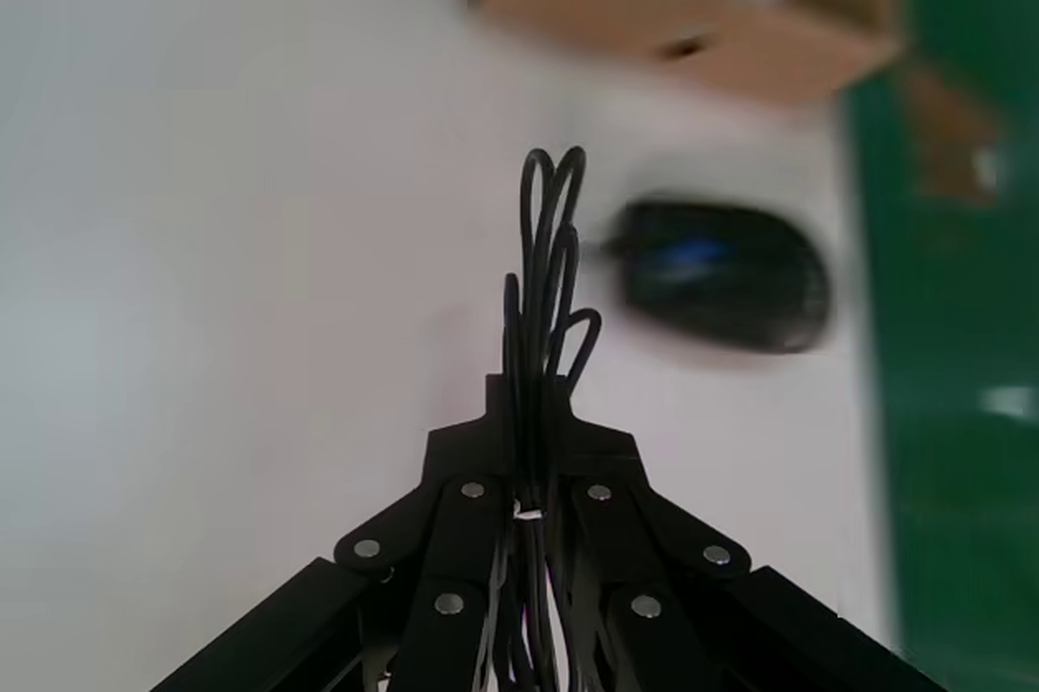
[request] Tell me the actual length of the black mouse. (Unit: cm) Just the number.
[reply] 9.2
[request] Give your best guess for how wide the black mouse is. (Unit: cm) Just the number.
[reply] 5.4
